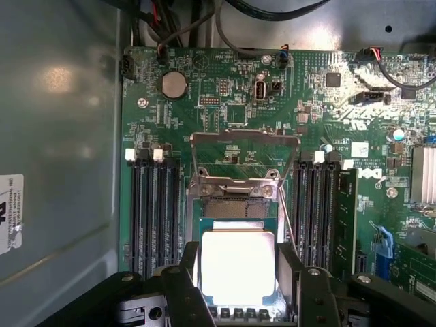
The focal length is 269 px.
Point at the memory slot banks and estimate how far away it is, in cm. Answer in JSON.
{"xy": [154, 204], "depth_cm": 20.9}
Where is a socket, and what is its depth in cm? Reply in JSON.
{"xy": [231, 206], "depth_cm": 20.3}
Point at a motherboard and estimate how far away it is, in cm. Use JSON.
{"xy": [224, 89], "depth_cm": 20.8}
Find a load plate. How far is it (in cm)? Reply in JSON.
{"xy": [245, 144], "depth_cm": 20.8}
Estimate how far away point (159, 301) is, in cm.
9.6
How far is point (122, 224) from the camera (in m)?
0.210
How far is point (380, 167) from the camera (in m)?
0.207
